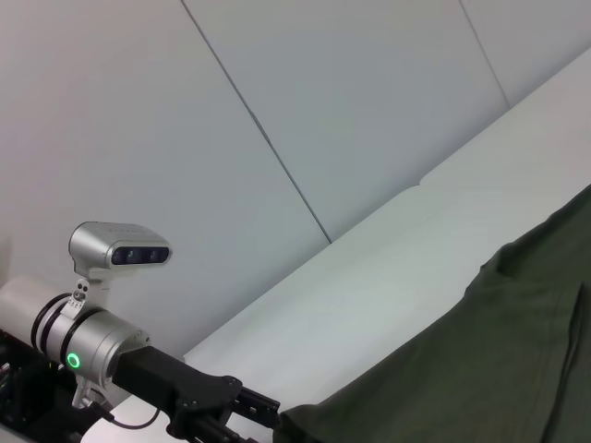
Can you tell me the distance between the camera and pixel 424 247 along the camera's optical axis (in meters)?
0.661

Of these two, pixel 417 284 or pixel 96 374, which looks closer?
pixel 96 374

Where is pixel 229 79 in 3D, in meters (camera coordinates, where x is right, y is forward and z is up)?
(-0.102, 0.807, 0.208)

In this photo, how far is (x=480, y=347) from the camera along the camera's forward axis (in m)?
0.431

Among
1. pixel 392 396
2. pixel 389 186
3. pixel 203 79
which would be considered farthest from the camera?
pixel 389 186

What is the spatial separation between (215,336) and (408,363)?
40.1 centimetres

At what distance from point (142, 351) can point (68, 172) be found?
1.227ft

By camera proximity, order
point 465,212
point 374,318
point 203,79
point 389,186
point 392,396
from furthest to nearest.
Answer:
point 389,186
point 203,79
point 465,212
point 374,318
point 392,396

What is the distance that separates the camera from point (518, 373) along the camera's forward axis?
0.387 metres

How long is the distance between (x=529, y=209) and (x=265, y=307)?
0.371m

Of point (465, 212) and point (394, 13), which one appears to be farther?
point (394, 13)

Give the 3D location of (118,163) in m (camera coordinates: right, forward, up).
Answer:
(-0.251, 0.775, 0.084)

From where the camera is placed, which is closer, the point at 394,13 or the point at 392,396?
the point at 392,396

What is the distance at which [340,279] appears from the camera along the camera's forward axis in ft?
2.362

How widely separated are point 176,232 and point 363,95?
35.5 centimetres

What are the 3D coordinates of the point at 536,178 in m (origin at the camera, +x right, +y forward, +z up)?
(0.272, 0.649, 0.053)

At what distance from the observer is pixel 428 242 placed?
666mm

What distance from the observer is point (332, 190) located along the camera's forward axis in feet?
2.902

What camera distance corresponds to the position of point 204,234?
82.8cm

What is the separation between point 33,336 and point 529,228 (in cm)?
46.9

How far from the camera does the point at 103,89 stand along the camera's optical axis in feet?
2.473

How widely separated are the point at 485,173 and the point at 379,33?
0.282m

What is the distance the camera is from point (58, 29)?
2.381 ft
